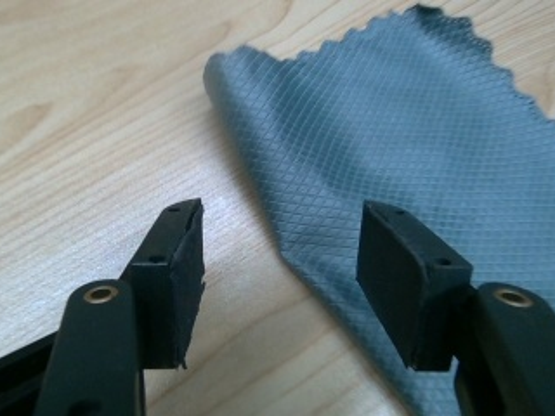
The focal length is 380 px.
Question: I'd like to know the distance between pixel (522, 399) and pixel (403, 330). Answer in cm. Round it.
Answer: Around 3 centimeters, point to point.

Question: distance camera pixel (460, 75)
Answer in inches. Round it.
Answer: It's roughly 7 inches from the lens.

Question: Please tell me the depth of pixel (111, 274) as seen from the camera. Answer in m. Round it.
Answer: Pixel (111, 274) sits about 0.11 meters away.

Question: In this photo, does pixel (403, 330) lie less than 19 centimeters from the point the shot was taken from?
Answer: Yes.

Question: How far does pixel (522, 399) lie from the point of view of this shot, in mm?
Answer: It's 51 millimeters away.

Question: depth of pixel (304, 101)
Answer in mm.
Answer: Roughly 144 millimeters from the viewpoint.

